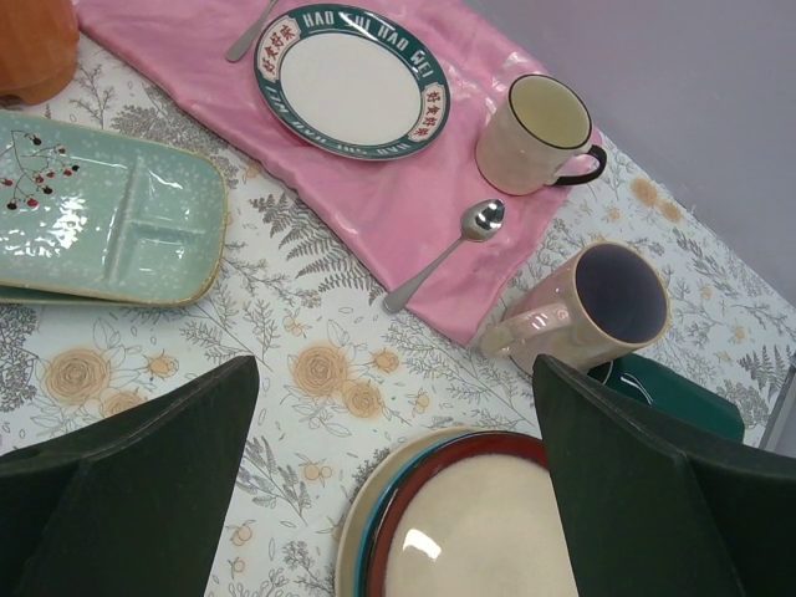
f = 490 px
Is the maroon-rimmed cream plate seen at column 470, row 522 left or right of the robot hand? Right.
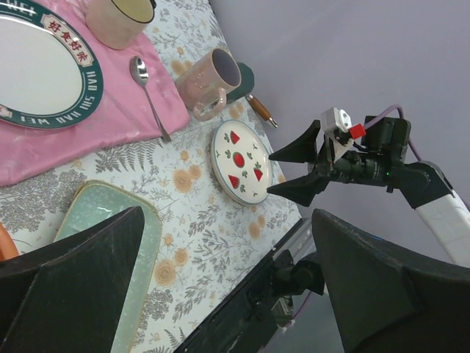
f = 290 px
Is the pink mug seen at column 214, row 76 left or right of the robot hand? Left.
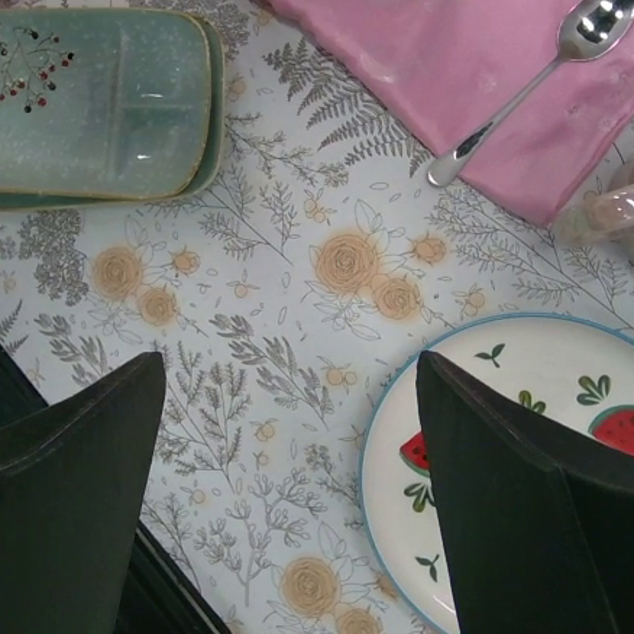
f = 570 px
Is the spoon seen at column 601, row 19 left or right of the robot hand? Right.
